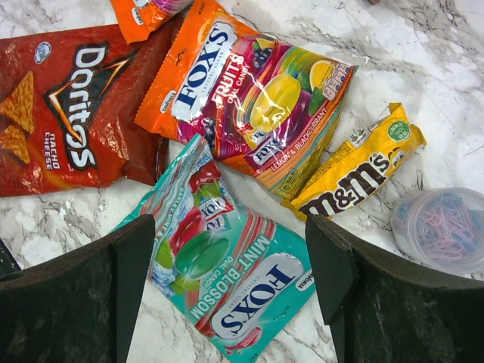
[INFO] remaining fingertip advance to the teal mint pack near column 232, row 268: 17 mm
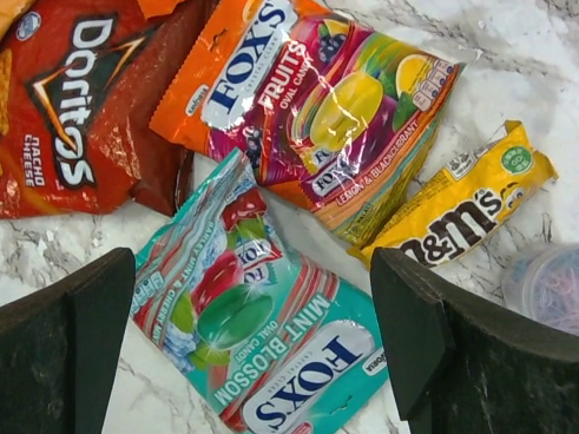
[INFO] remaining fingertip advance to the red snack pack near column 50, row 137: 154 mm
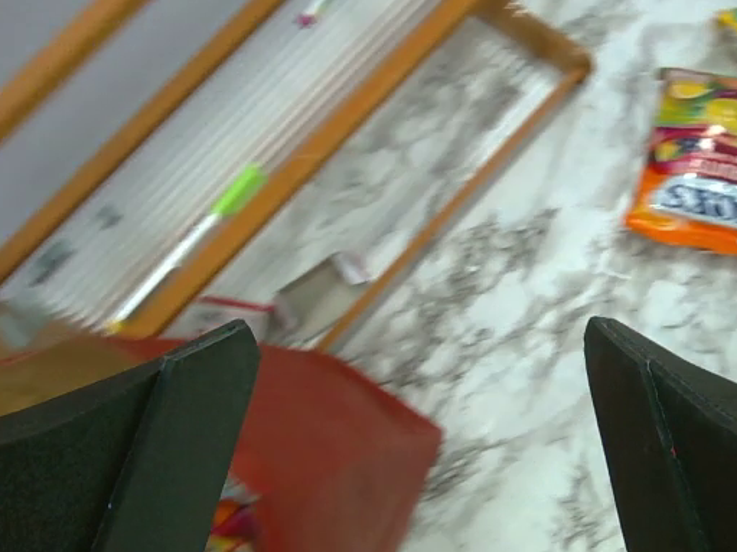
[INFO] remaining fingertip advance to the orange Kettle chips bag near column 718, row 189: 244 mm
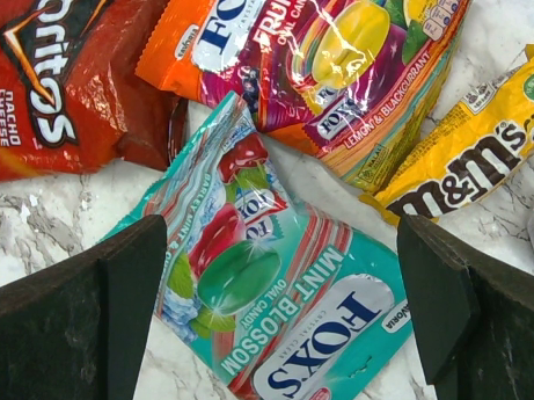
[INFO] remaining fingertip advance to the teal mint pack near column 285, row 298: 17 mm
